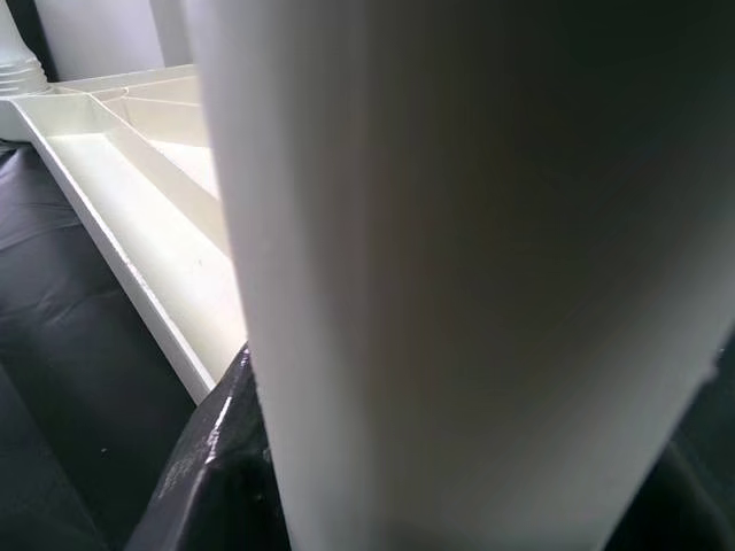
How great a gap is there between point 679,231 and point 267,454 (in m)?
0.06

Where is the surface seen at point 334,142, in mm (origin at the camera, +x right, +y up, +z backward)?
(-3, 13, -46)

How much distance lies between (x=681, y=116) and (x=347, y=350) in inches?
1.61

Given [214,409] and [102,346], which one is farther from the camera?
[102,346]

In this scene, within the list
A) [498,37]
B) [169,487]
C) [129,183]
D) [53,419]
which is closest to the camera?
[498,37]

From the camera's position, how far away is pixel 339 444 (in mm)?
60

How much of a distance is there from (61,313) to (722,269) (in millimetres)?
263

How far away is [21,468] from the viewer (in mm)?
157

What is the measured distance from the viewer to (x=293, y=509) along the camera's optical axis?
6.6cm

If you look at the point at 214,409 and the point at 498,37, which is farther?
the point at 214,409

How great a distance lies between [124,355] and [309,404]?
0.18 metres

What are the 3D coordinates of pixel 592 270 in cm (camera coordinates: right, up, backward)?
(2.3, 0.0, -4.7)

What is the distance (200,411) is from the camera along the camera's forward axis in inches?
2.65

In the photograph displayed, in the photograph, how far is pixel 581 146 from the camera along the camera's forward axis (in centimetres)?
4.2

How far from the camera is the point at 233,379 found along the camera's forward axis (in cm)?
7.0

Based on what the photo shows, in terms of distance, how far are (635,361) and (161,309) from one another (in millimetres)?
174

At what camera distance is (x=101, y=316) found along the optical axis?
0.23 metres

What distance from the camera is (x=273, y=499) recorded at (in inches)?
2.55

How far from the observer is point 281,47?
46 millimetres

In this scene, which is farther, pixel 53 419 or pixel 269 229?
pixel 53 419

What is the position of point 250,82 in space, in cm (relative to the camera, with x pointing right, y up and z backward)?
(-1.3, 2.0, -5.0)

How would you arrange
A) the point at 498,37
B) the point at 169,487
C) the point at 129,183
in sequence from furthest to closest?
the point at 129,183, the point at 169,487, the point at 498,37

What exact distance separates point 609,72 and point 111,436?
190 mm
